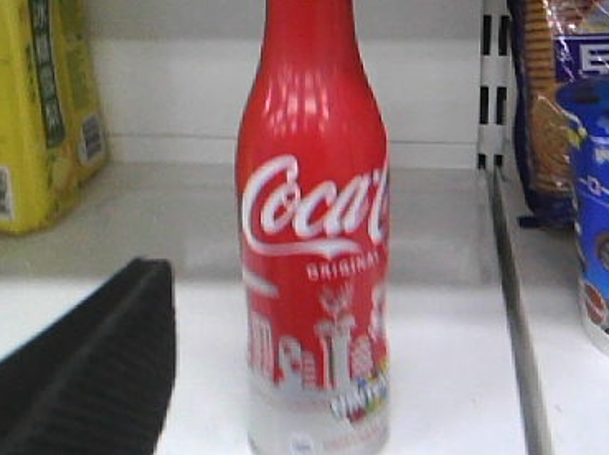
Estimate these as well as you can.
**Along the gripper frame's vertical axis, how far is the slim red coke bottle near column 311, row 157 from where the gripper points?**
3cm down

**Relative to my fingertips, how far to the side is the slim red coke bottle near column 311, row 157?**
3cm to the left

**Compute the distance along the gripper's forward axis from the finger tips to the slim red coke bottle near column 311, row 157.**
13cm

